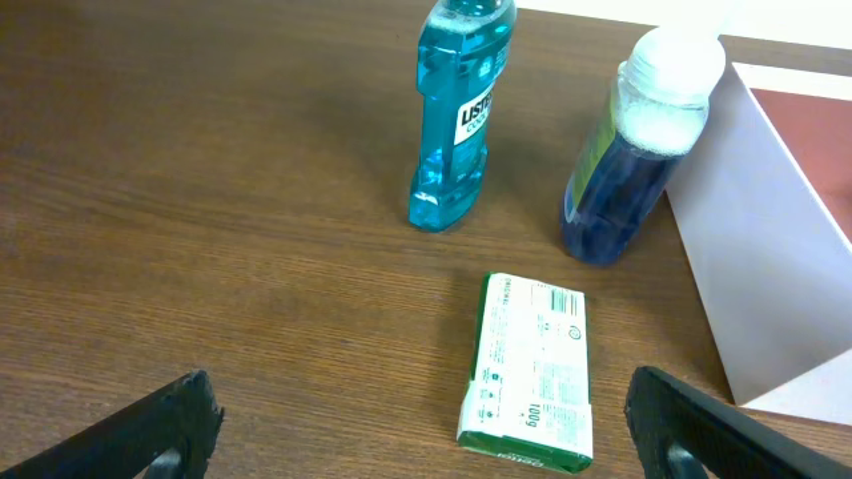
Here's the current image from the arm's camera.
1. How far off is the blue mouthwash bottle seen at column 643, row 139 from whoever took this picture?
Approximately 212 mm.
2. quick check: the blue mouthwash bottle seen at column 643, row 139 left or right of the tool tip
I'm going with right.
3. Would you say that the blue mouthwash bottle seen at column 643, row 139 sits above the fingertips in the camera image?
Yes.
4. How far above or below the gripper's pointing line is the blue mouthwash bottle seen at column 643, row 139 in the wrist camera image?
I'd say 24 mm up.
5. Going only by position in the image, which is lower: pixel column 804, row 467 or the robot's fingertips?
In the image, pixel column 804, row 467 appears lower than the robot's fingertips.
